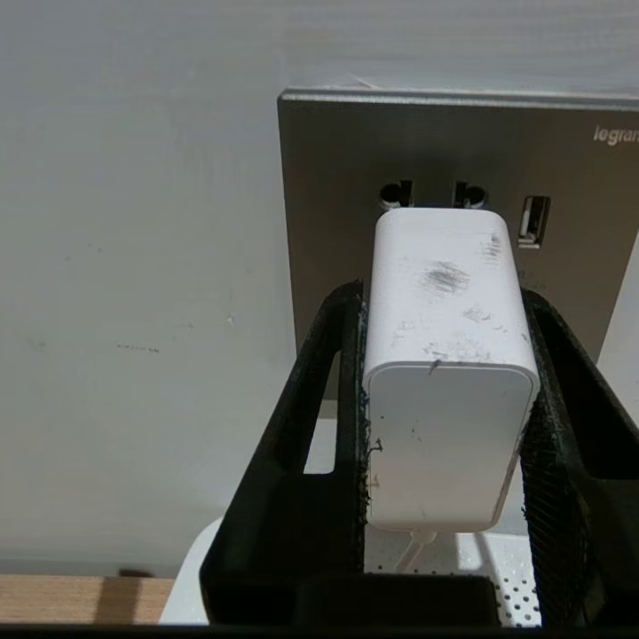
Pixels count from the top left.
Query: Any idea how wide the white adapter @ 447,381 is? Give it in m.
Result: 0.029 m
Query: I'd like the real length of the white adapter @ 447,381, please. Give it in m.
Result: 0.069 m
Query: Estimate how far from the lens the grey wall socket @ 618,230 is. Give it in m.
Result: 0.136 m
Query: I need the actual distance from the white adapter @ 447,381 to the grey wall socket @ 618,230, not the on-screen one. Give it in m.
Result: 0.069 m
